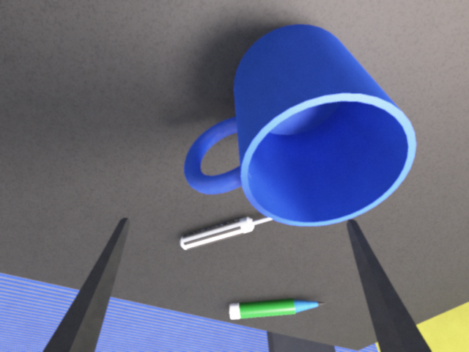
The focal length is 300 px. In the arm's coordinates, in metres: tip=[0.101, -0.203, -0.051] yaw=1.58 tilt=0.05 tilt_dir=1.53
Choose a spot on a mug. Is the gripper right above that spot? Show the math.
Mug: at (313, 143)
Where the gripper would land: (235, 187)
Gap right in the image ~ 0.057 m
Gap up in the image ~ -0.014 m, ignoring height (the point only appears above the landing spot because of the viewpoint)
Image right, in the arm's axes = (cos(yaw), sin(yaw)) = (cos(1.58), sin(1.58)) = (-0.009, 1.000)
Image up, in the arm's axes = (-sin(yaw), cos(yaw)) = (-1.000, -0.009)
Move = gap right * image right + gap up * image up = 0.057 * (-0.009, 1.000) + (-0.014) * (-1.000, -0.009) = (0.013, 0.057) m
New position = tip + move = (0.101, -0.203) + (0.013, 0.057) = (0.114, -0.146) m
Distance to move = sqrt(0.013**2 + 0.057**2) = 0.058 m
Lined up (within 0.02 m)? 0.058 >= 0.02, so no
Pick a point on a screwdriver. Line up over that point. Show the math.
Screwdriver: at (220, 232)
Where the gripper would land: (235, 187)
Gap right in the image ~ -0.011 m
Gap up in the image ~ -0.119 m
Image right, in the arm's axes = (cos(yaw), sin(yaw)) = (cos(1.58), sin(1.58)) = (-0.009, 1.000)
Image up, in the arm's axes = (-sin(yaw), cos(yaw)) = (-1.000, -0.009)
Move = gap right * image right + gap up * image up = -0.011 * (-0.009, 1.000) + (-0.119) * (-1.000, -0.009) = (0.119, -0.010) m
New position = tip + move = (0.101, -0.203) + (0.119, -0.010) = (0.220, -0.213) m
Distance to move = sqrt(0.119**2 + (-0.010)**2) = 0.119 m
Lined up before moving (within 0.02 m)? 0.119 >= 0.02, so no
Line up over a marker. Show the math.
Marker: at (271, 307)
Where the gripper would land: (235, 187)
Gap right in the image ~ 0.047 m
Gap up in the image ~ -0.275 m
Image right, in the arm's axes = (cos(yaw), sin(yaw)) = (cos(1.58), sin(1.58)) = (-0.009, 1.000)
Image up, in the arm's axes = (-sin(yaw), cos(yaw)) = (-1.000, -0.009)
Move = gap right * image right + gap up * image up = 0.047 * (-0.009, 1.000) + (-0.275) * (-1.000, -0.009) = (0.275, 0.049) m
New position = tip + move = (0.101, -0.203) + (0.275, 0.049) = (0.376, -0.154) m
Distance to move = sqrt(0.275**2 + 0.049**2) = 0.279 m
Lined up before moving (within 0.02 m)? 0.279 >= 0.02, so no
